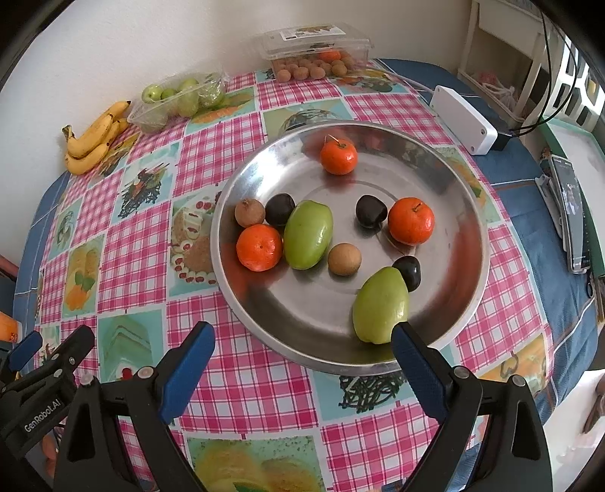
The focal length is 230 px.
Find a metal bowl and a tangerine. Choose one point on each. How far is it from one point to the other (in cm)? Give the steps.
Metal bowl: pixel (299, 311), depth ≈ 17.6 cm
Tangerine: pixel (259, 246), depth ≈ 17.1 cm
Difference in the image plane ≈ 5.8 cm
Depth difference = 17.6 − 17.1 = 0.5 cm
Total distance = √(difference in the image plane² + depth difference²) = √(5.8² + 0.5²) = 5.8 cm
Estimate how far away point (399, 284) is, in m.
0.145
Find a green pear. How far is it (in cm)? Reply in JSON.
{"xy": [381, 303], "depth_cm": 14.1}
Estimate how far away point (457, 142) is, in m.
0.232
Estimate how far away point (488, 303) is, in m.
0.157
